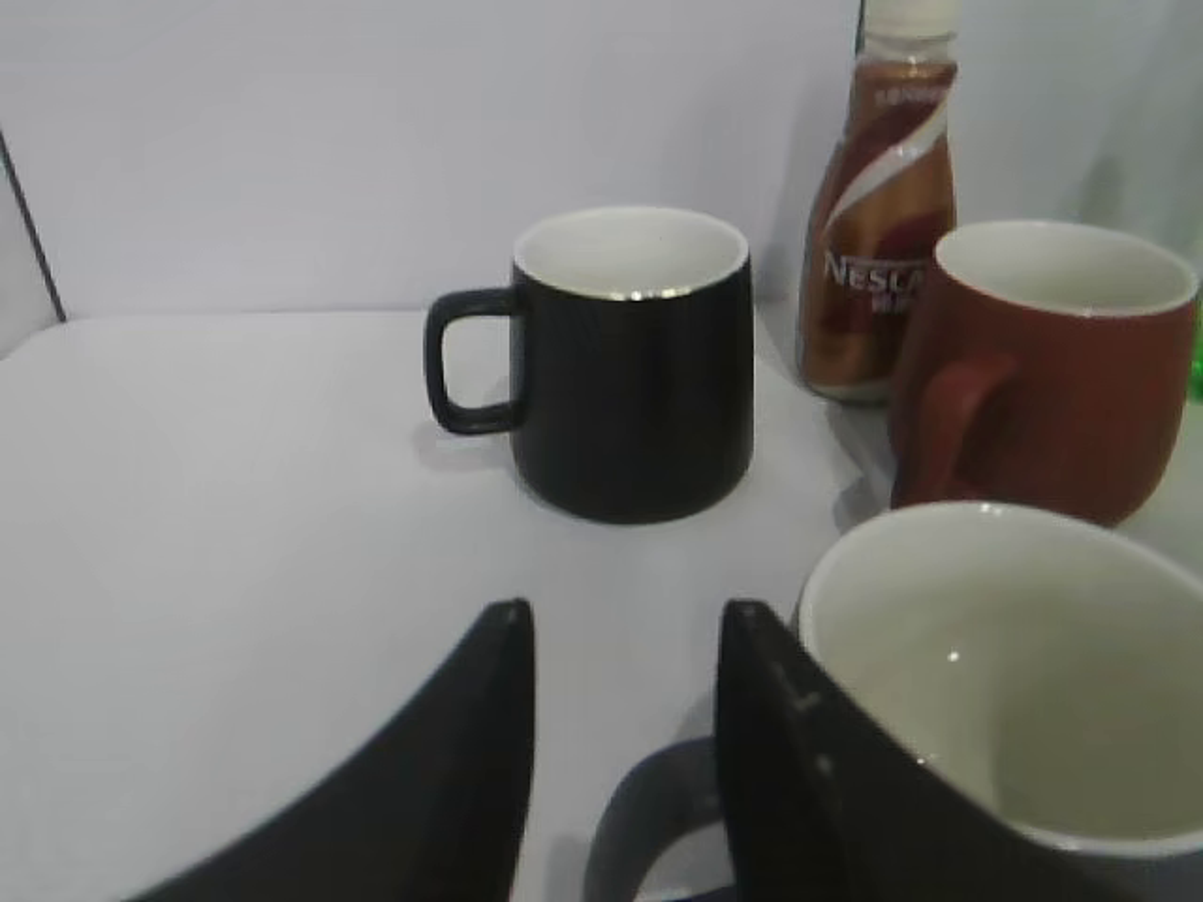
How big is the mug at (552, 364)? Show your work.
Physical span: about 11.1 cm
Endpoints: (425, 364), (752, 364)
Span in the image = 752 - 425 = 327 px
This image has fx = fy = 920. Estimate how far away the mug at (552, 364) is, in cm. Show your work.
Depth = focal length * physical span / span in the image = 920 * 11.1 / 327 = 31.2 cm
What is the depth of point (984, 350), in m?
0.279
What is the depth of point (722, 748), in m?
0.112
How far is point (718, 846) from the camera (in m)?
0.209
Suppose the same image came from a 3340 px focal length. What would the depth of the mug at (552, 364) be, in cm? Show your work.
Depth = focal length * physical span / span in the image = 3340 * 11.1 / 327 = 113.4 cm
